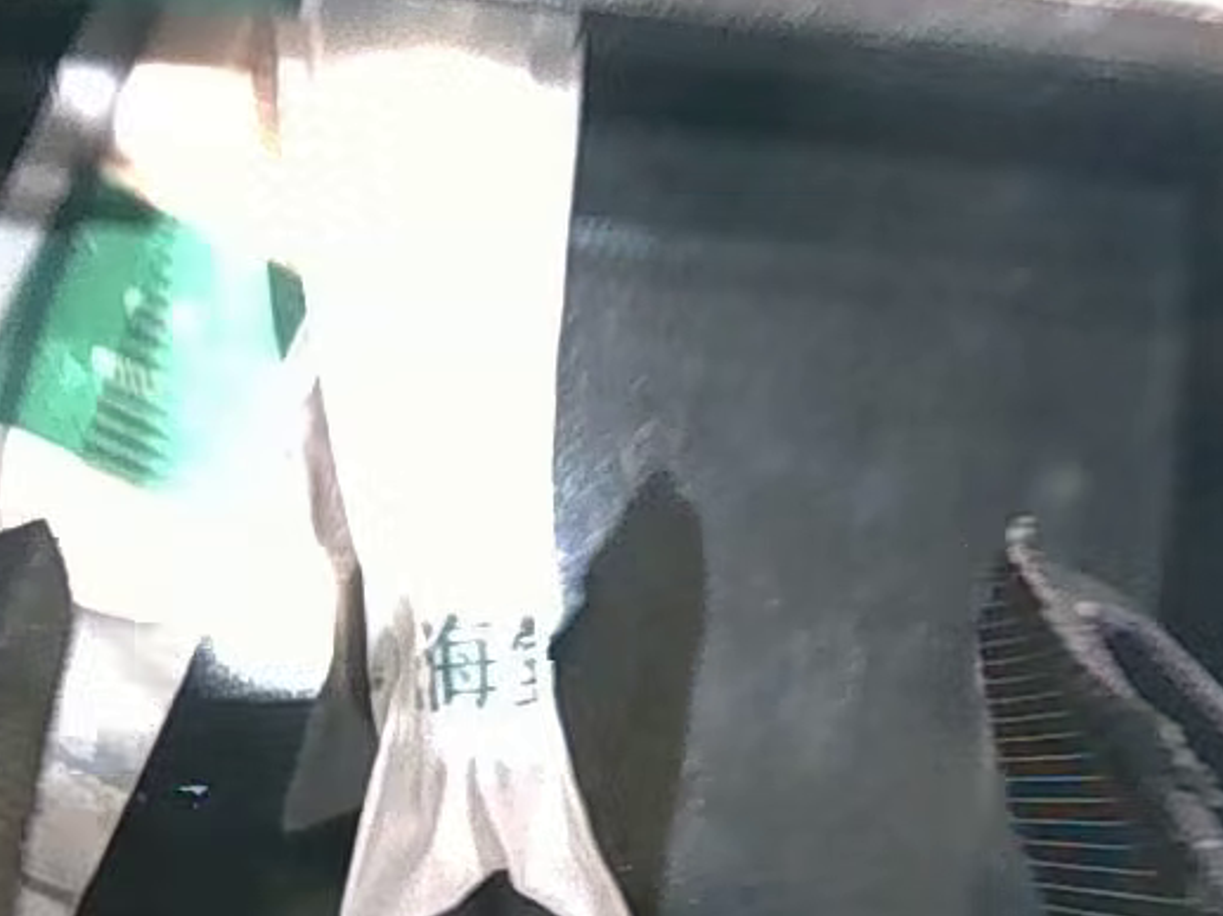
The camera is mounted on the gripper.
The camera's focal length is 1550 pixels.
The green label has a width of 27 mm.
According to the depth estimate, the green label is 165 mm from the camera.
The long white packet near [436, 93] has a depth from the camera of 158 mm.
